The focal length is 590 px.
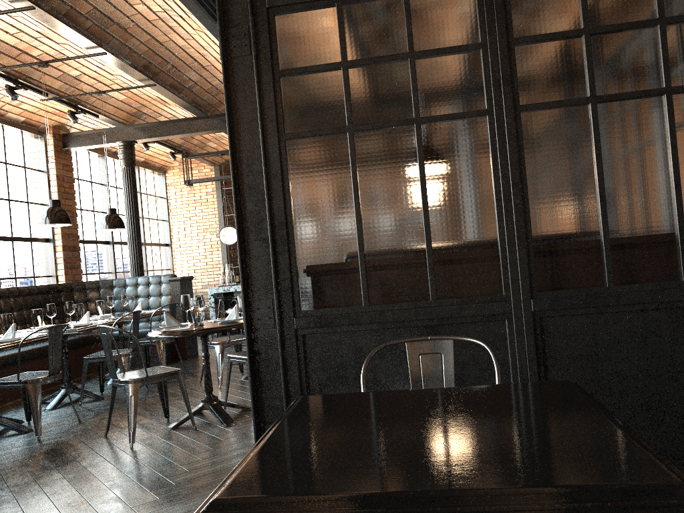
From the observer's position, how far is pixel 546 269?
2.64 metres

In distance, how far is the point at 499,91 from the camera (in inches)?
104

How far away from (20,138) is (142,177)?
3.69 m

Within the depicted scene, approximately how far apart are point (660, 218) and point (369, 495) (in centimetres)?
214

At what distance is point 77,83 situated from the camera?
23.8 feet

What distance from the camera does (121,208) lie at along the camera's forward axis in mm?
11164

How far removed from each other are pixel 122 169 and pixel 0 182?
5.33 feet

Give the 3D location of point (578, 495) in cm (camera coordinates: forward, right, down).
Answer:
(94, 38, 38)

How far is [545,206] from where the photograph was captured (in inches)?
104

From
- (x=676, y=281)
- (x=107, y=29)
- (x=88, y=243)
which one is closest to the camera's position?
(x=676, y=281)

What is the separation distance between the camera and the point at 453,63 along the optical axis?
8.83 ft

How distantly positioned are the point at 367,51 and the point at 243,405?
320 cm

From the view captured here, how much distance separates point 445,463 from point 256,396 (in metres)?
1.83

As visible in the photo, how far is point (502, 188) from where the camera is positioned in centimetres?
264

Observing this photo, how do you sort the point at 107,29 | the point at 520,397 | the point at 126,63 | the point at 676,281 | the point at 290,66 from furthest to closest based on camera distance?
the point at 126,63
the point at 107,29
the point at 290,66
the point at 676,281
the point at 520,397

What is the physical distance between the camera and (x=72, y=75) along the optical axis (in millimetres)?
7042

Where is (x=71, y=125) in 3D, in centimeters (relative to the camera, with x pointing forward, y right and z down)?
(917, -419, -203)

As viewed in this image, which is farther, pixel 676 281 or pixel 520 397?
pixel 676 281

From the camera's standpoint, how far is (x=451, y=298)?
269 centimetres

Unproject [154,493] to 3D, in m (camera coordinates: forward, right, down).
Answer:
(3.20, -1.01, 1.28)

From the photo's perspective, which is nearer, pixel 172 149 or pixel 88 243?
pixel 88 243

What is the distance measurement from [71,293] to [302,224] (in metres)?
6.44

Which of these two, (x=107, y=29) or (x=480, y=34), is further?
(x=107, y=29)
